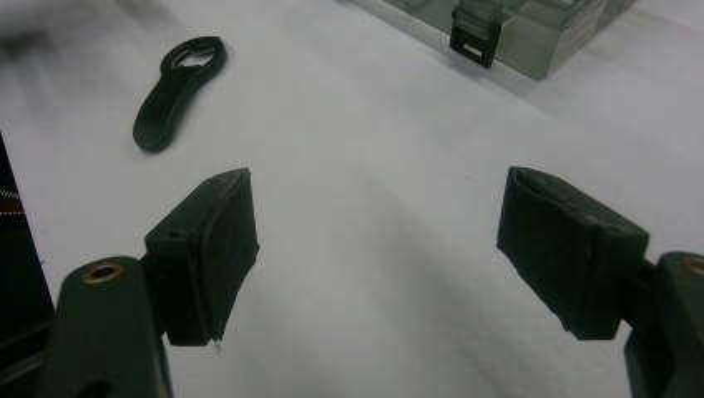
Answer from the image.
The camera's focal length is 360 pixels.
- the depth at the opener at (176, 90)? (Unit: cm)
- Looks like 22.5 cm.
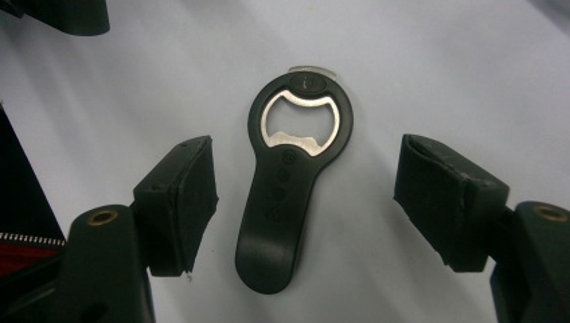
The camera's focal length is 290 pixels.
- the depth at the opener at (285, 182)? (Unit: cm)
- Looks like 12.2 cm.
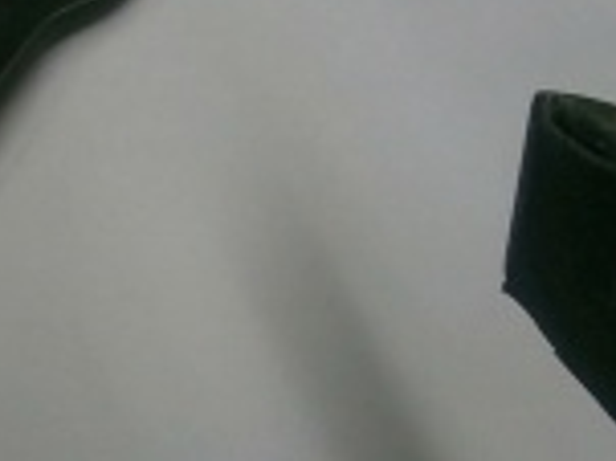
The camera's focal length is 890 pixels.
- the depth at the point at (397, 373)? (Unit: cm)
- Looks like 16.1 cm.
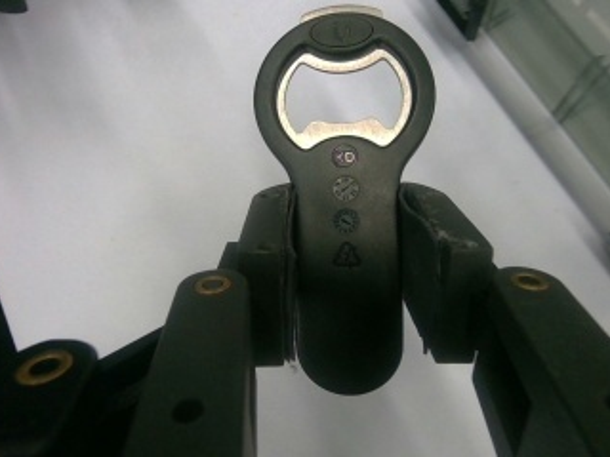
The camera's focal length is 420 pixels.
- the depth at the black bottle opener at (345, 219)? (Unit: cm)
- Looks like 9.1 cm.
